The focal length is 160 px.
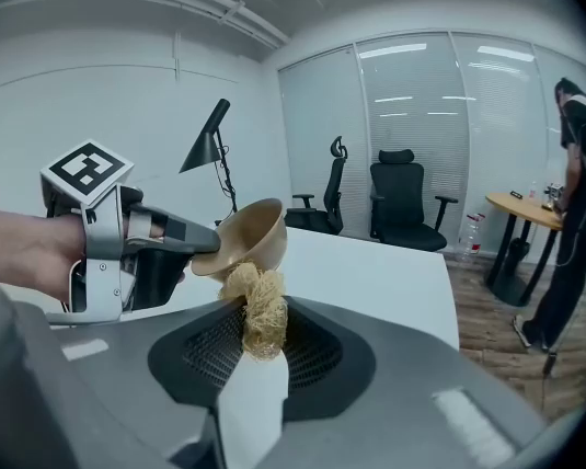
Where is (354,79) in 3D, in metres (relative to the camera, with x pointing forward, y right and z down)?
(1.343, 0.743, -1.663)

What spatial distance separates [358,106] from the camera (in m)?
1.48

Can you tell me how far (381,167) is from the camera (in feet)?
4.67

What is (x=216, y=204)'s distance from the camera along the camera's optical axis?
1564mm

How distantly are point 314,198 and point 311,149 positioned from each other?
657mm

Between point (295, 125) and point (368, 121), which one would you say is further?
point (295, 125)

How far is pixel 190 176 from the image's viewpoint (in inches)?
51.86

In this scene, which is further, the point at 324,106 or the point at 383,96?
the point at 324,106

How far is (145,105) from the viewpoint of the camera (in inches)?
32.82

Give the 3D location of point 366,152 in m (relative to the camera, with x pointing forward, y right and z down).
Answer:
(1.663, 0.839, -0.883)

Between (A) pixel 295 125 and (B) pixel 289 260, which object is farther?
(A) pixel 295 125

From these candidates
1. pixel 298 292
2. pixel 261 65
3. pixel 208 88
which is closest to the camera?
pixel 298 292

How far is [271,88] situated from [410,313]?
104.56 inches

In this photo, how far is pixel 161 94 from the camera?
0.90 m

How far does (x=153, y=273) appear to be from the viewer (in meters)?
0.13

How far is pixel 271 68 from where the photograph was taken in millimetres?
1627

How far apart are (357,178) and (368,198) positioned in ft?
0.90

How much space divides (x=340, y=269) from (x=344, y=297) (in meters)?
0.09

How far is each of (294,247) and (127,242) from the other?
435 mm

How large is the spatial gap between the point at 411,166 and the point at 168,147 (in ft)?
7.36

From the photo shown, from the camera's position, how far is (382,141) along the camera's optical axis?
1.52 metres

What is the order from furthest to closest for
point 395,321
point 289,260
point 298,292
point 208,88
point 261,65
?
point 261,65, point 208,88, point 289,260, point 298,292, point 395,321

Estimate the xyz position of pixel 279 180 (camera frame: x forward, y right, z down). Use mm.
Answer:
(2148, -169, -732)
